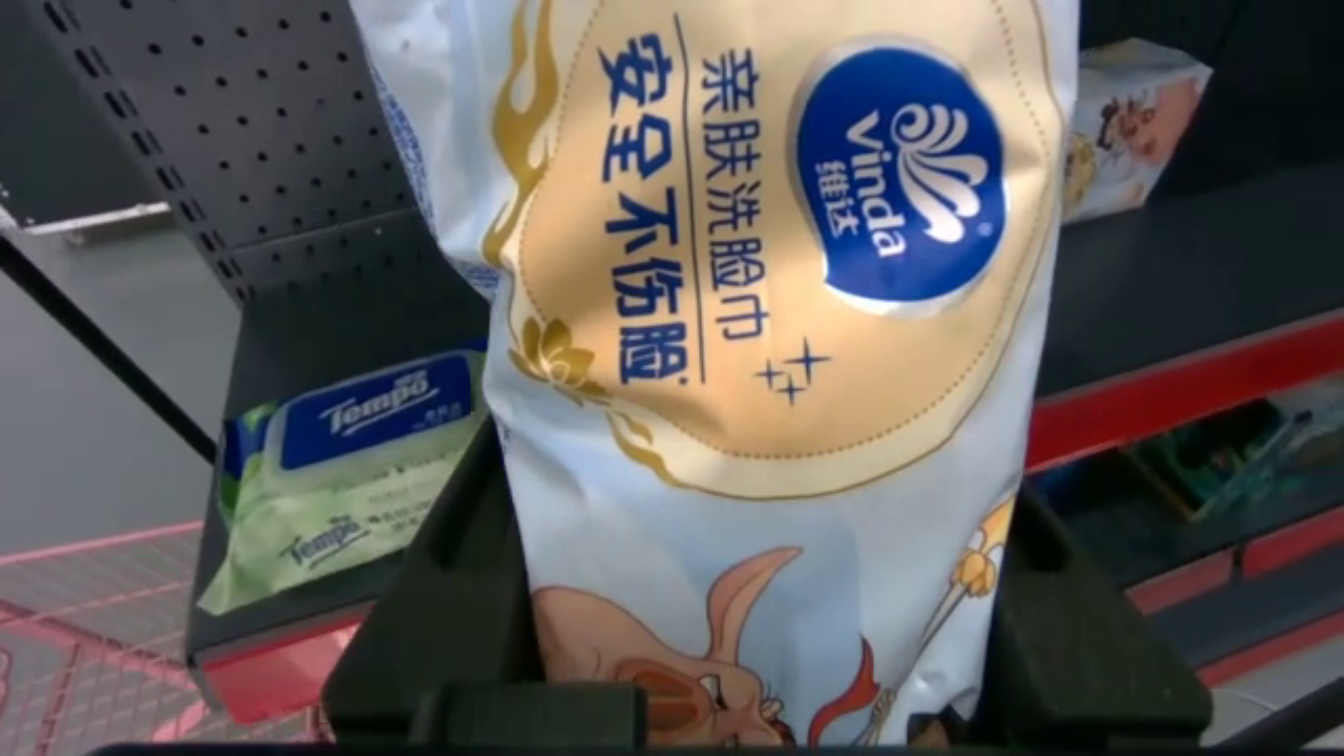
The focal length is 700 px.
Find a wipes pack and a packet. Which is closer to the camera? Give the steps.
Wipes pack: pixel (343, 458), depth ≈ 32.5 cm
Packet: pixel (1141, 80), depth ≈ 45.3 cm
Comparison: 32.5 < 45.3
Closer: wipes pack
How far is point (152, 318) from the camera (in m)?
1.91
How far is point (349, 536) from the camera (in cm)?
33.5
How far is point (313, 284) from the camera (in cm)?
52.8
